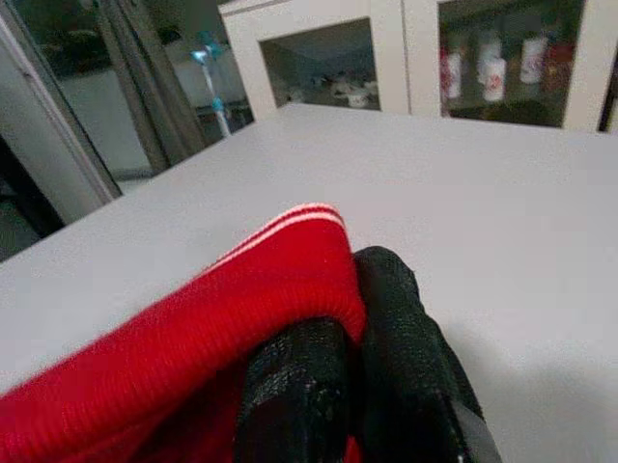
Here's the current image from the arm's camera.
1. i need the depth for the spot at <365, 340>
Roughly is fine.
7 centimetres
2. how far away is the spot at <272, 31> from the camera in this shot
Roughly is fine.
83 centimetres
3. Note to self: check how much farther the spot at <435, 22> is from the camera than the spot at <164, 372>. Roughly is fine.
70 centimetres
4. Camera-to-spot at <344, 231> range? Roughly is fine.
9 centimetres
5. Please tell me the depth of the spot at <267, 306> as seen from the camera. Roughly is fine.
6 centimetres
